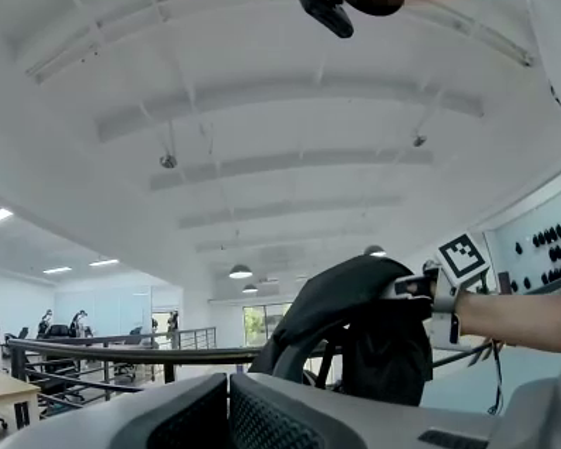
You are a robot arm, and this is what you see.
depth check: point column 343, row 195 beyond point column 295, row 144? Write 1 for yes and 0 for no.
Answer: 1
which one closer to camera, point column 303, row 154 or point column 210, row 235? Tell me briefly.
Answer: Looks like point column 303, row 154.
Is point column 171, row 261 more than 3 meters from where the picture was taken? Write 1 for yes and 0 for no.
Answer: 1
For this image, determine the depth of point column 357, row 146. No need to be exact. Tell me briefly.
Answer: Maybe 3.6 meters.
What's the distance from my viewpoint to point column 409, row 205? No need to be exact. Tell me briefly.
Answer: 5.2 meters.
If you measured straight from point column 343, row 195 to point column 303, row 154 with a ruler, what would you get? No need to be exact. Tell me briefly.
Answer: About 1.6 meters.
